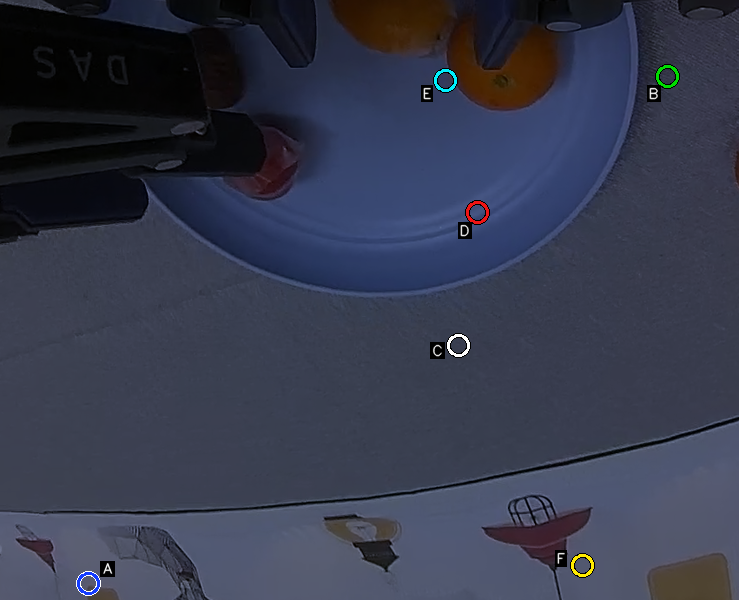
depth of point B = 0.214 m.
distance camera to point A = 0.680 m.
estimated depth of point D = 0.262 m.
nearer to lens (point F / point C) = Point C.
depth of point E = 0.228 m.
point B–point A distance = 0.782 m.
